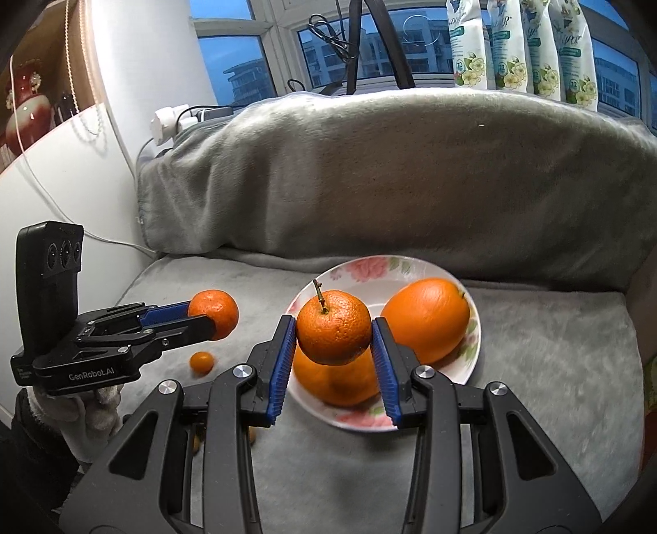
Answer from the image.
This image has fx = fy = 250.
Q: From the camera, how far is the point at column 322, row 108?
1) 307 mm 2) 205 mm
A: 2) 205 mm
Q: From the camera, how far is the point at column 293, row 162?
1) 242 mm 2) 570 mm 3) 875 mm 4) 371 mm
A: 1) 242 mm
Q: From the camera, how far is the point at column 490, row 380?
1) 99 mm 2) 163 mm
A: 2) 163 mm
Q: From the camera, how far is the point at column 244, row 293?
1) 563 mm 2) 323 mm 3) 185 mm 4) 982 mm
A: 2) 323 mm
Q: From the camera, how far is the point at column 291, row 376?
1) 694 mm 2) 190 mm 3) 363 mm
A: 2) 190 mm
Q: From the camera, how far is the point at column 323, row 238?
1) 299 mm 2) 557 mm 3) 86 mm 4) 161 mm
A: 1) 299 mm
